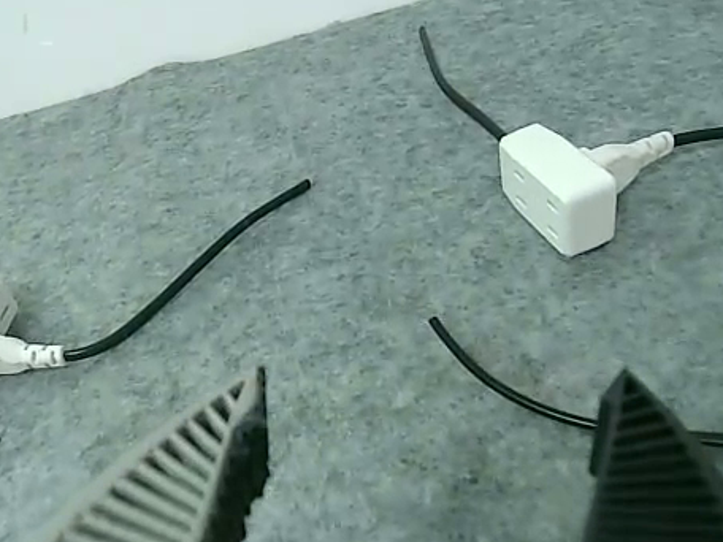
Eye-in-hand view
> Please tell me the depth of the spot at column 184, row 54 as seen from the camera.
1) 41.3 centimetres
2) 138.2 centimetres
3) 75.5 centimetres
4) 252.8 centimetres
1
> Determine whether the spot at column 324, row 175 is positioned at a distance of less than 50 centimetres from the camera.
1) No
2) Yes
2
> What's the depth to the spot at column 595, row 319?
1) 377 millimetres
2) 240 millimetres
2
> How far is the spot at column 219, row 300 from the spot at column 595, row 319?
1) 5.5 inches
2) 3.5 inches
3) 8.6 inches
1
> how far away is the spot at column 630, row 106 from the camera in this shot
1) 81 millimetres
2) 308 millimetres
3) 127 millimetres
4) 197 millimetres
2
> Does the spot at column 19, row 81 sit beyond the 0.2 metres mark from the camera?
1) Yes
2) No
1
